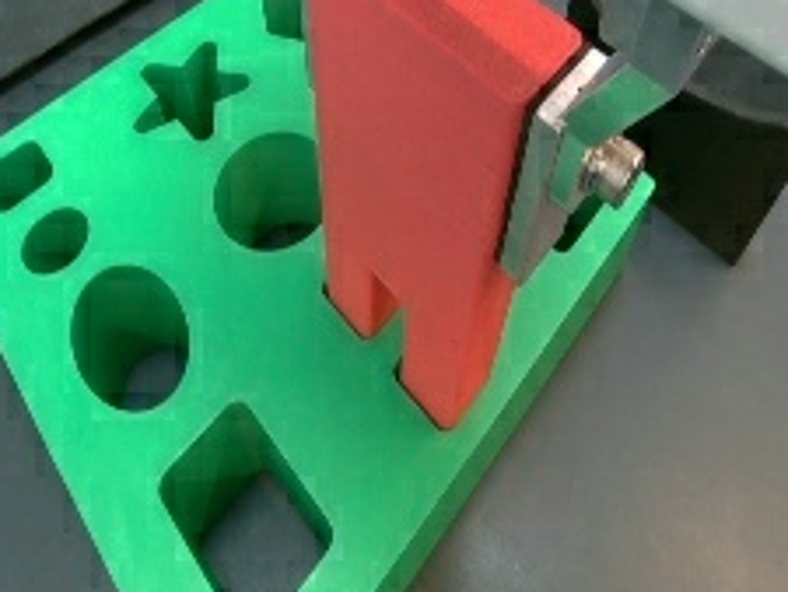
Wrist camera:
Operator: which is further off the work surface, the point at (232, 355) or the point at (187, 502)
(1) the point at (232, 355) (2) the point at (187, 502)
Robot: 1
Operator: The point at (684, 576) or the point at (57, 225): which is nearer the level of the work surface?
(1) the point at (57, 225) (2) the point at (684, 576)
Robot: 2
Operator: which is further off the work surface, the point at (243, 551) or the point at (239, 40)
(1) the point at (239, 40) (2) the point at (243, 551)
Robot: 1
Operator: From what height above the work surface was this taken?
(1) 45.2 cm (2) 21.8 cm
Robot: 2
